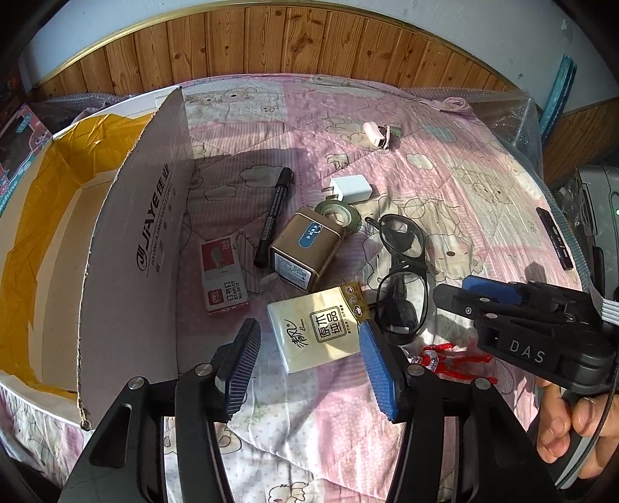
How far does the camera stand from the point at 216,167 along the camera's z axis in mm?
285

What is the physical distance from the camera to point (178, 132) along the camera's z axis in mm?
200

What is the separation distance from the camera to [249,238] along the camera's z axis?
0.782 ft

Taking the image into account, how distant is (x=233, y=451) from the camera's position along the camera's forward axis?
13.6 centimetres

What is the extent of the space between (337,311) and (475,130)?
0.710 m

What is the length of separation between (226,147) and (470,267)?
37.8 centimetres

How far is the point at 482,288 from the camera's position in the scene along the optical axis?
16.2cm

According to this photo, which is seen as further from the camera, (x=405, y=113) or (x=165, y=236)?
(x=405, y=113)

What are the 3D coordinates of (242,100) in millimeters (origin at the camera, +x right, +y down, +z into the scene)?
(-137, -332, 392)

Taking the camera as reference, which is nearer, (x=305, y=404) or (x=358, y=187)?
(x=305, y=404)

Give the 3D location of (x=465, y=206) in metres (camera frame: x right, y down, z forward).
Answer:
(0.251, -0.089, 0.315)

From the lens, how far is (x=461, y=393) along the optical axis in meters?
0.062

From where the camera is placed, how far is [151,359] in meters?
0.126

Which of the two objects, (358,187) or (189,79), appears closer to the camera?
(358,187)

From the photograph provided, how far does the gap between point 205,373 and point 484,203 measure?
1.504 ft

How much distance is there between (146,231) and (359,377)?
20.6cm

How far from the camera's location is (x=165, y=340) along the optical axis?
156mm

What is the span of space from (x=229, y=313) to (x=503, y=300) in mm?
235

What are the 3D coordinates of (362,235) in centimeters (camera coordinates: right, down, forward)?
(5.8, -2.9, 25.4)

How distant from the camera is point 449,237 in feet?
0.909

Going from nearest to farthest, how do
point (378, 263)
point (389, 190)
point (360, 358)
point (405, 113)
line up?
point (360, 358) < point (378, 263) < point (389, 190) < point (405, 113)

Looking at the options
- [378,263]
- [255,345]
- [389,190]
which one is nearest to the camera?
[255,345]

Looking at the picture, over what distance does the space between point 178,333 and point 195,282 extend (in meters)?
0.052
